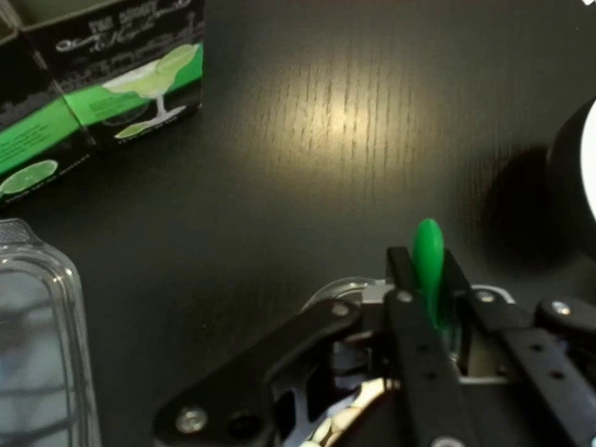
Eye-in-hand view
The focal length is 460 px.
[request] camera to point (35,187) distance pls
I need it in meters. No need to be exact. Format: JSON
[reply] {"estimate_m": 0.23}
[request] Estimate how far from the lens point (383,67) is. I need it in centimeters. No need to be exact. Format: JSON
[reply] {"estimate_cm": 29}
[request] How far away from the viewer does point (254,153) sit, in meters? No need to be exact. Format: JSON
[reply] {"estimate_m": 0.26}
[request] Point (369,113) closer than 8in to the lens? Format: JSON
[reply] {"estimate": false}
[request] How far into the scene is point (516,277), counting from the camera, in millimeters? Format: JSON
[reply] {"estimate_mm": 285}
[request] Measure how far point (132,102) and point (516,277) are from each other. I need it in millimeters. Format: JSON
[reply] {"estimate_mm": 244}
